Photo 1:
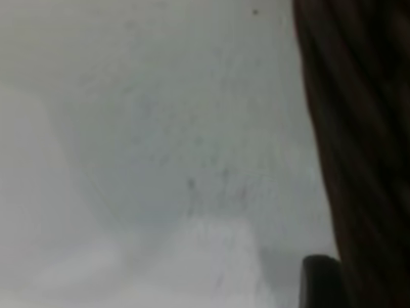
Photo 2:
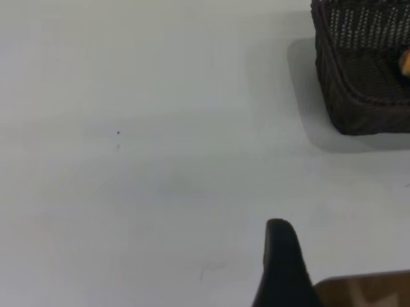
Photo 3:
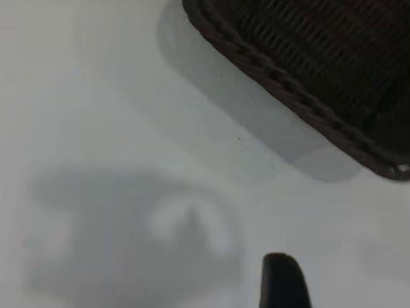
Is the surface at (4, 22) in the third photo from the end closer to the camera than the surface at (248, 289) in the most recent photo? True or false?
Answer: true
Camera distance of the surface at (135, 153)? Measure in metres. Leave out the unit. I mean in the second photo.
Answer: 0.487
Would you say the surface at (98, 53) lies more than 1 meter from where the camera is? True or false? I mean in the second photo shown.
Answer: false
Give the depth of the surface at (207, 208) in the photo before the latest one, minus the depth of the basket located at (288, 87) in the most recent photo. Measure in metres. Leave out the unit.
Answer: 0.137
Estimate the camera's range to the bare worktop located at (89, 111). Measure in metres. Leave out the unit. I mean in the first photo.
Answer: 0.175
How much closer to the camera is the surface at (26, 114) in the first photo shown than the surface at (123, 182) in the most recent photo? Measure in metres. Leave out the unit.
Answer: 0.223
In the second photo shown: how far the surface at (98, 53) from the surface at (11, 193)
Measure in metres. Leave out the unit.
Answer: 0.228
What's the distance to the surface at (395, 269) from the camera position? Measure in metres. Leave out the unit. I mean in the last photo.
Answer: 0.419
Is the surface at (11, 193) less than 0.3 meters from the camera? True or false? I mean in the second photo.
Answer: false
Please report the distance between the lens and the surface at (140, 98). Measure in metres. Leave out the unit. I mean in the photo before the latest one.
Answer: 0.527
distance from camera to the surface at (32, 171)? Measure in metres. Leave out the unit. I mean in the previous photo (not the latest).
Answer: 0.468
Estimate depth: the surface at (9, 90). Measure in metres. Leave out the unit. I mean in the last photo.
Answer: 0.392
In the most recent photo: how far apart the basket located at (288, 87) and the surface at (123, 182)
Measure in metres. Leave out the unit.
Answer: 0.147
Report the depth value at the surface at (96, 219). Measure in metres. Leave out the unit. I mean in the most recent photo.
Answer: 0.390
